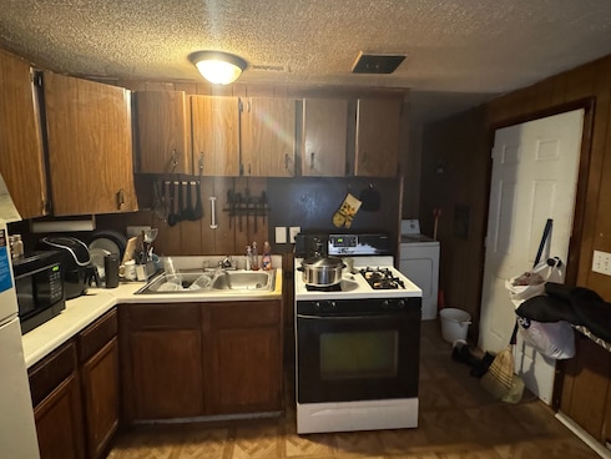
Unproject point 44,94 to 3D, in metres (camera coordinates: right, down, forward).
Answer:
(-1.35, -0.71, 1.65)

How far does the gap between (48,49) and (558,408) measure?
3.91 metres

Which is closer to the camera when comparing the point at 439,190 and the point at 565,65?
the point at 565,65

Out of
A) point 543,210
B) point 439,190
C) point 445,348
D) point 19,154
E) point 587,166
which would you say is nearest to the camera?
point 19,154

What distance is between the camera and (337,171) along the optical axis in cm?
227

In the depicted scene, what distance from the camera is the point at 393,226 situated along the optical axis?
2.55 metres

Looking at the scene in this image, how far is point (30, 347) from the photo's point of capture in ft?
4.36

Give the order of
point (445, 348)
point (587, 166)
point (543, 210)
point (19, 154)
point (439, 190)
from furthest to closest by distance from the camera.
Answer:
point (439, 190)
point (445, 348)
point (543, 210)
point (587, 166)
point (19, 154)

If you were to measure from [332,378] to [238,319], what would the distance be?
68 cm

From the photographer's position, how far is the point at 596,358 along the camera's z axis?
180cm

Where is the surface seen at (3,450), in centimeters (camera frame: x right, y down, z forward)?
(-99, 73, 108)

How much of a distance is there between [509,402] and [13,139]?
3.36m

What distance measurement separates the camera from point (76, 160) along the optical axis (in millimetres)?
1799

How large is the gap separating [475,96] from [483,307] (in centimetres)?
191

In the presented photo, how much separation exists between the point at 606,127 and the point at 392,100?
4.21ft

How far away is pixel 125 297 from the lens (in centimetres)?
193

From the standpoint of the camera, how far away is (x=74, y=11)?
54.1 inches

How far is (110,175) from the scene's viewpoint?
77.9 inches

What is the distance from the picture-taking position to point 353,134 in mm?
2266

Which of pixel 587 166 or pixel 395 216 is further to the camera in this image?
pixel 395 216

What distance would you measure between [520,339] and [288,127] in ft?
7.99

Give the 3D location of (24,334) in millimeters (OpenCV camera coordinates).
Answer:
(-1218, 456, 1413)

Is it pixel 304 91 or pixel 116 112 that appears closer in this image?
pixel 116 112
